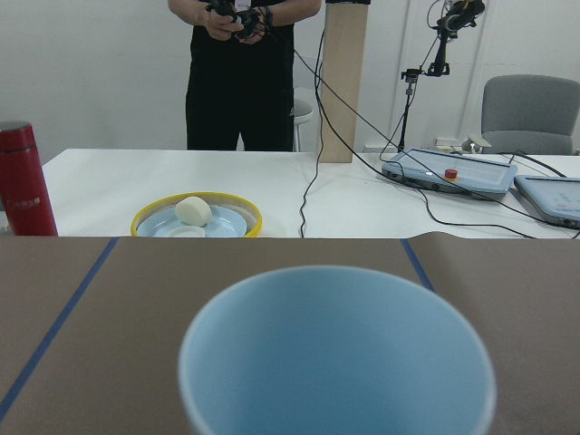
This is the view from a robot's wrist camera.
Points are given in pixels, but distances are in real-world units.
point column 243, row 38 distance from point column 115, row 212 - 0.538 m
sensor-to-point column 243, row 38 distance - 1.074 m
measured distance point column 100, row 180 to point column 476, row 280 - 1.003 m
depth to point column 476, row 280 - 0.514 m
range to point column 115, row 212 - 0.974 m
